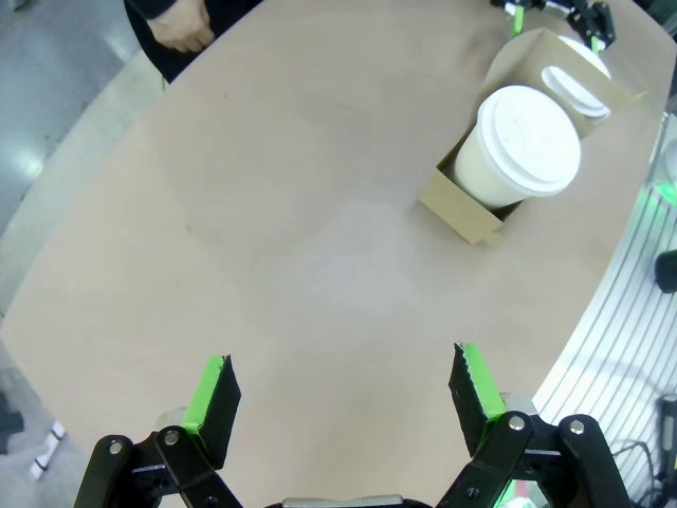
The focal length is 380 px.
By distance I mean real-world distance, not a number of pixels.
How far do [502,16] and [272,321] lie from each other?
555 mm

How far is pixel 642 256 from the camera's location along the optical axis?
55.8cm

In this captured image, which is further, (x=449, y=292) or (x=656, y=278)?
(x=656, y=278)

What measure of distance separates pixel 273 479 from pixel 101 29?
2.29m

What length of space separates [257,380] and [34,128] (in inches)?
78.92

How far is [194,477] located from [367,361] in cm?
33.2

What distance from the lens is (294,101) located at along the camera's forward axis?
448 millimetres

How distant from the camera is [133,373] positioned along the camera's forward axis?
0.40 meters

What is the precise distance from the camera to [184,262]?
16.43 inches

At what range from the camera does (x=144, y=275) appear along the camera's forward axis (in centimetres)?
41.6

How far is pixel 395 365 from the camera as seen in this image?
39.7 cm

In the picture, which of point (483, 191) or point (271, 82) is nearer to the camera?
point (483, 191)

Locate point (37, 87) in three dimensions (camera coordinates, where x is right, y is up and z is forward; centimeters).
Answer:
(-168.5, 96.5, 150.6)

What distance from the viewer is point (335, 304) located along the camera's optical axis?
1.339 ft

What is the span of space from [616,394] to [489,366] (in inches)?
14.29

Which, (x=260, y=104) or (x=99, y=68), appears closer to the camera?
(x=260, y=104)

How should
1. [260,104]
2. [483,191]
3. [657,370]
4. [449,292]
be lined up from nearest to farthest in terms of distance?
[483,191], [449,292], [260,104], [657,370]

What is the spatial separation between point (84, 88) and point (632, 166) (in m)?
2.13

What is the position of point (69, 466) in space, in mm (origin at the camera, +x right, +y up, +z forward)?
(-1178, -904, 1201)

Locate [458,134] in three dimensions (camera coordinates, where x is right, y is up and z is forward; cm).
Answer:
(14.7, 15.3, 43.8)

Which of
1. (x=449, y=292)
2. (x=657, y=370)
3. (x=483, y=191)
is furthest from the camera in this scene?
(x=657, y=370)

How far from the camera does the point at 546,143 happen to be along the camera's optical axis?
24.4 centimetres

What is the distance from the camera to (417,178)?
1.409ft
